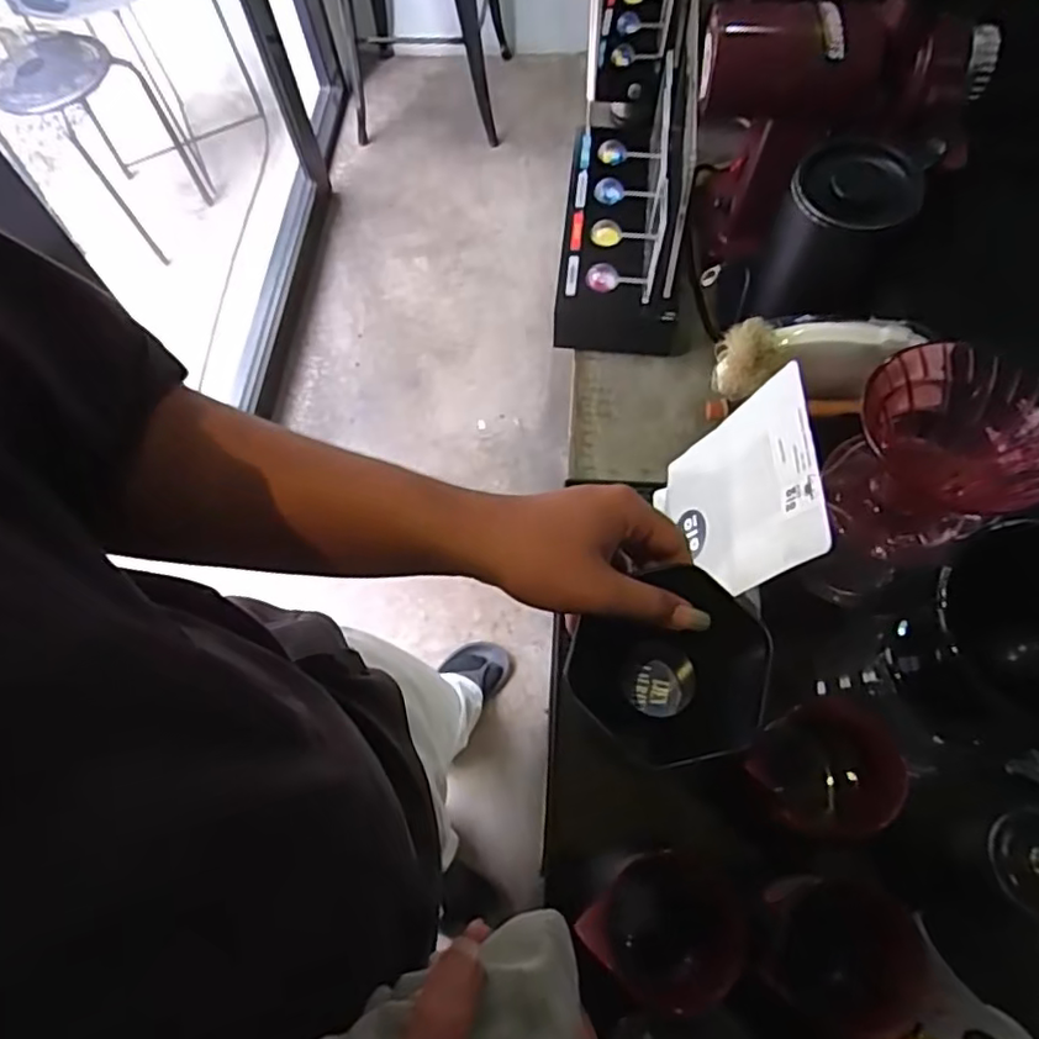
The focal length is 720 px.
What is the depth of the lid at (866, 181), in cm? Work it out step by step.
Endpoints: (789, 187), (925, 187)
True span ≈ 9.8 cm
Apparent span = 925 − 789 = 136 px
Distance from the camera = focal length × true span / apparent span = 720 × 9.8 / 136 = 51.9 cm
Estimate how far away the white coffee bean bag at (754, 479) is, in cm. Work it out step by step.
Endpoints: (653, 505), (800, 378)
True span ≈ 13.3 cm
Apparent span = √((800 − 653)² + (505 − 378)²) = 194 px
Distance from the camera = focal length × true span / apparent span = 720 × 13.3 / 194 = 49.4 cm
